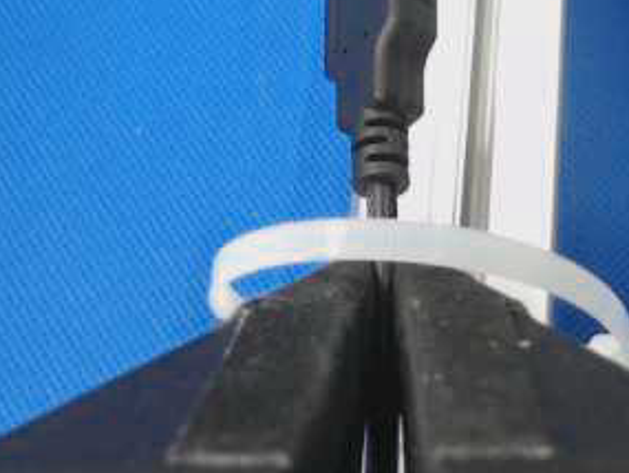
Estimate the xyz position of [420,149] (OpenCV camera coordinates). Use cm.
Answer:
(1.6, -1.3, 21.8)

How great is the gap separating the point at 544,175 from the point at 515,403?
12.3 centimetres

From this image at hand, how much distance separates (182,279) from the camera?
0.235 metres

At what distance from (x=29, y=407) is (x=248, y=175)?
53 mm

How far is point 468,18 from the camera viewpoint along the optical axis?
9.14 inches

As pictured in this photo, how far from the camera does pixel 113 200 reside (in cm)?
24.1

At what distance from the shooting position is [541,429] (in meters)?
0.088

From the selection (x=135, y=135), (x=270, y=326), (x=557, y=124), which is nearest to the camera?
(x=270, y=326)

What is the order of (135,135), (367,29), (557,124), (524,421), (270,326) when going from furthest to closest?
(135,135) > (557,124) > (367,29) > (270,326) > (524,421)

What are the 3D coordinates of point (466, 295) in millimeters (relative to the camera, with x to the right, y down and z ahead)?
(14, 5, 131)

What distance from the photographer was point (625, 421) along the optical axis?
0.090 meters

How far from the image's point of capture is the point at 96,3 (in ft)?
0.845

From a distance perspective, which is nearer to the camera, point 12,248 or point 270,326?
point 270,326

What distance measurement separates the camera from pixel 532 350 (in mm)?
109

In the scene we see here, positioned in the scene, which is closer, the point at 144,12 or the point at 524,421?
the point at 524,421

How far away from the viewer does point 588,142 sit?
248 millimetres

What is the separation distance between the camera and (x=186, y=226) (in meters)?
0.239

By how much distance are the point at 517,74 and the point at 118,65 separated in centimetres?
7.2

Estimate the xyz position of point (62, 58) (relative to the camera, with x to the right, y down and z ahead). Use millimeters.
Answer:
(-44, -31, 252)

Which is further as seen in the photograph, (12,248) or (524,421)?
(12,248)

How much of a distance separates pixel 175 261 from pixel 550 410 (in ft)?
0.488

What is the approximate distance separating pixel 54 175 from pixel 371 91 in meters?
0.094

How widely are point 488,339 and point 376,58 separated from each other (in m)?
0.059
